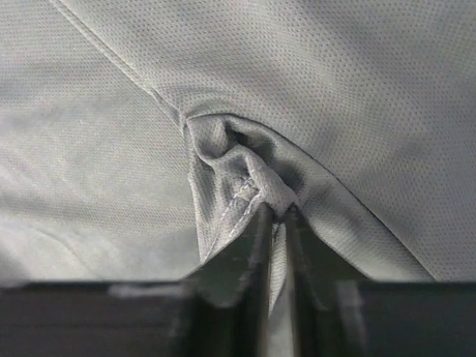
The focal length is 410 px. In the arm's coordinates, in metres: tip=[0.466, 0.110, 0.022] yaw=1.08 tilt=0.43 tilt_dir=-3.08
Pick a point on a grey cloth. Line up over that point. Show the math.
Grey cloth: at (167, 69)
Where the gripper would land: (280, 206)
Gap right in the image ≈ -0.042 m
Gap up in the image ≈ 0.048 m
Image right, in the arm's axes = (cos(yaw), sin(yaw)) = (cos(1.08), sin(1.08)) = (0.471, 0.882)
Image up, in the arm's axes = (-sin(yaw), cos(yaw)) = (-0.882, 0.471)
Move = gap right · image right + gap up · image up = -0.042 · (0.471, 0.882) + 0.048 · (-0.882, 0.471) = (-0.062, -0.014) m
Goal = tip + move = (0.466, 0.110) + (-0.062, -0.014) = (0.404, 0.096) m
Length of the move = √((-0.062)² + (-0.014)²) = 0.064 m
Lined up before the move (within 0.02 m)? 0.064 ≥ 0.02, so no
